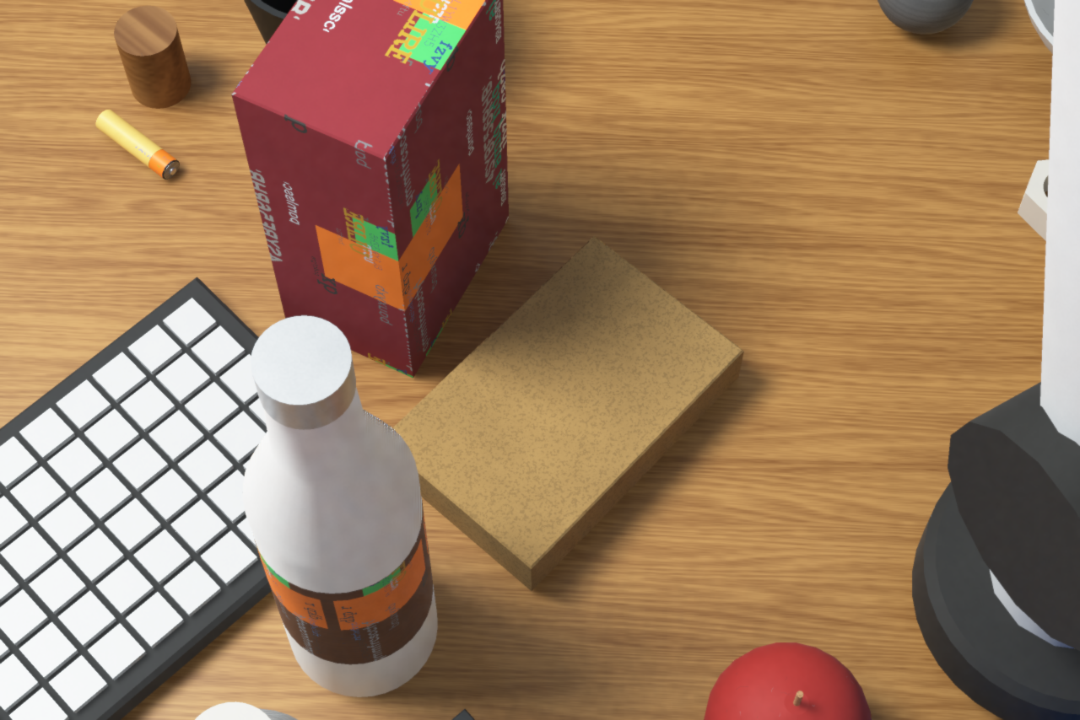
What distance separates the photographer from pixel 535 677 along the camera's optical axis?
77.2 centimetres

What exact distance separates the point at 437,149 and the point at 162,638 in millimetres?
221

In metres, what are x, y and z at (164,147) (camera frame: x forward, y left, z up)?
(0.889, 0.172, 0.098)

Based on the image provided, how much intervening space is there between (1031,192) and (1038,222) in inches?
0.57

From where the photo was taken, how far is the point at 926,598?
0.760 metres

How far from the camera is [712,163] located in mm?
885

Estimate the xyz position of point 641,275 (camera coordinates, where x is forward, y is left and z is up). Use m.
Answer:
(0.828, -0.043, 0.036)

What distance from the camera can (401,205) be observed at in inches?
28.37

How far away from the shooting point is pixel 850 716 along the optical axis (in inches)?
27.99

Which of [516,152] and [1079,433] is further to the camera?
[516,152]

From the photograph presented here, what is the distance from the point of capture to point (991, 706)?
0.757 metres

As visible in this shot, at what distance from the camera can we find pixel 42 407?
812 millimetres

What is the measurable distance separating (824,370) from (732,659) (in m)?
0.138

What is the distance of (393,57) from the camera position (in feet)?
2.308

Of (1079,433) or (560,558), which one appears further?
(560,558)

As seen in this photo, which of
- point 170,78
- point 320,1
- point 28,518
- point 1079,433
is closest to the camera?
point 1079,433

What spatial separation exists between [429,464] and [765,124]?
0.239 m
